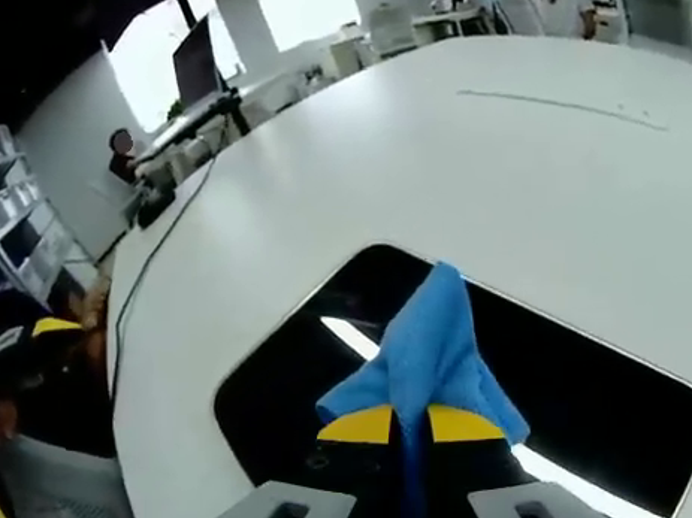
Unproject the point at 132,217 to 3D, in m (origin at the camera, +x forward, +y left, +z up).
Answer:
(2.028, 1.673, 0.325)

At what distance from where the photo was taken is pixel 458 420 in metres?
0.086

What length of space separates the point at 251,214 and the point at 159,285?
0.142 m

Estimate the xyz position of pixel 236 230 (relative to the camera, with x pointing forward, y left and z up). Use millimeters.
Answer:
(328, 119, 31)

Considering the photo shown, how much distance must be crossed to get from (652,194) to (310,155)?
380mm

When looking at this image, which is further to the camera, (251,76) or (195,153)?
(251,76)

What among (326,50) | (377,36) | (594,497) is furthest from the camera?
(326,50)

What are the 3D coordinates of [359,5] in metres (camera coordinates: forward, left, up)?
(4.024, -0.020, 4.234)

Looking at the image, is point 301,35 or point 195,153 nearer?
point 195,153

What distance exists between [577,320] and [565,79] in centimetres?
43.5

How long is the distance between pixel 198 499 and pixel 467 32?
434.1 cm

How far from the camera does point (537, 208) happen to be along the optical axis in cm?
18.6

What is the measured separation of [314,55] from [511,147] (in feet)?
16.257

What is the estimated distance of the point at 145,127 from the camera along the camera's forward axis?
330.5cm

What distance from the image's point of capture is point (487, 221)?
0.195 metres

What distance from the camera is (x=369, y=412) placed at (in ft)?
0.318

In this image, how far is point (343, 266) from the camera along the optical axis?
8.30 inches

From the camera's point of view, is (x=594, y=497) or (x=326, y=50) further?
(x=326, y=50)

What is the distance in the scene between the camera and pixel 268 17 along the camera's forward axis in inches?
140.50

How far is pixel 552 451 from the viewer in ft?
0.282

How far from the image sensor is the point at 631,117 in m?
0.220

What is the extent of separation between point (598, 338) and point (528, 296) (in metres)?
0.046

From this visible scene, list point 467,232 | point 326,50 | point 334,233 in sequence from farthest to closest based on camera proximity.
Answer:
point 326,50 → point 334,233 → point 467,232
